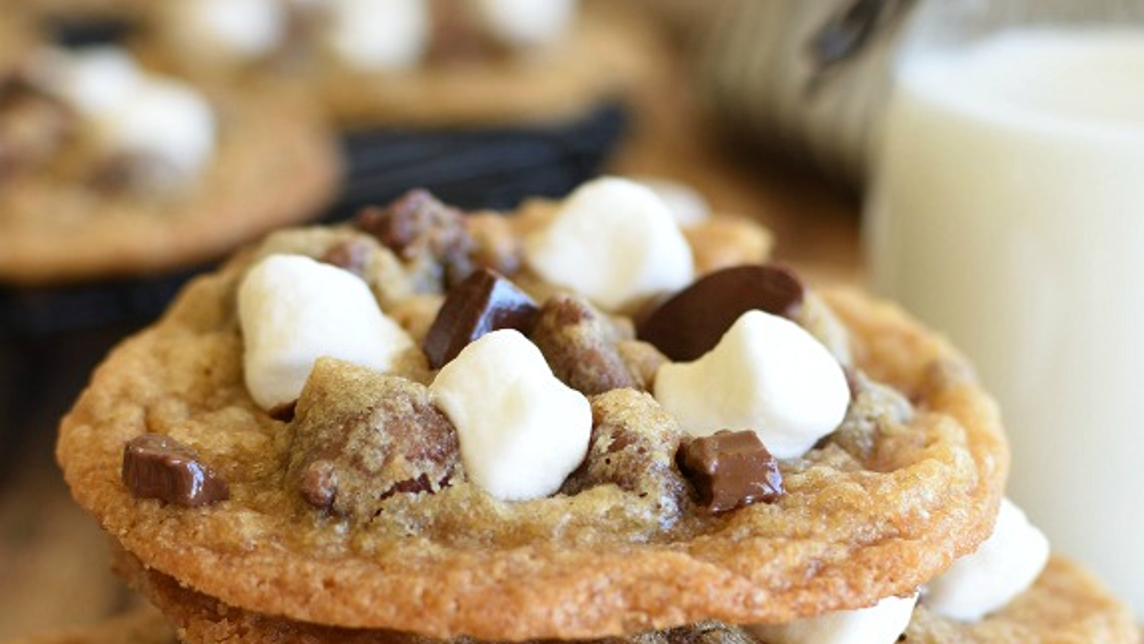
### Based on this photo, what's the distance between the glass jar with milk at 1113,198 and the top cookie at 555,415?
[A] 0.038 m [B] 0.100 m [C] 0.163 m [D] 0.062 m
B

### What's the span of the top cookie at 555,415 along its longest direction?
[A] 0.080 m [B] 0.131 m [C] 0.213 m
A

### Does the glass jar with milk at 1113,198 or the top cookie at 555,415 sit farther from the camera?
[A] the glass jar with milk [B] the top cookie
A

